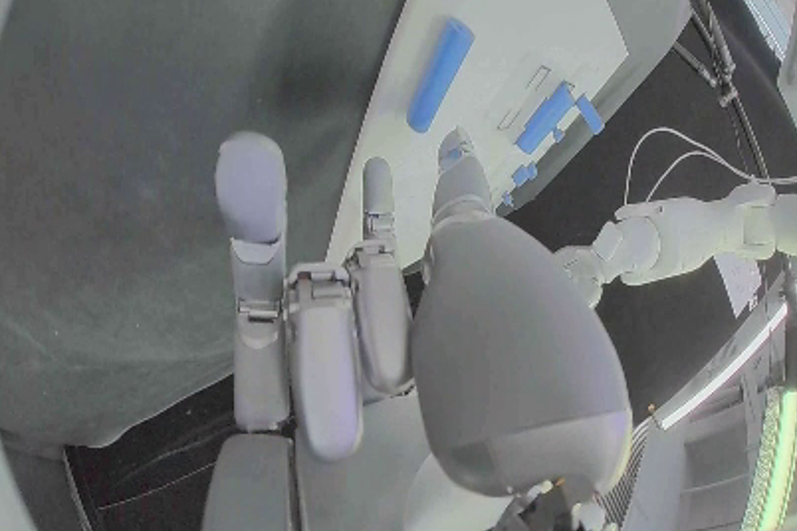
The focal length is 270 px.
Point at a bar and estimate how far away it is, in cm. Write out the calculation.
Location: (443, 76)
Endpoints: (410, 128), (463, 24)
Apparent size = sqrt((463 - 410)^2 + (128 - 24)^2) = 117 px
Actual size ≈ 4.9 cm
Distance = focal length * actual size / apparent size = 270 * 4.9 / 117 = 11.3 cm
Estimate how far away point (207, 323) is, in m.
0.17
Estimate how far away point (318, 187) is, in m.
0.15
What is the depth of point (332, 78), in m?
0.10
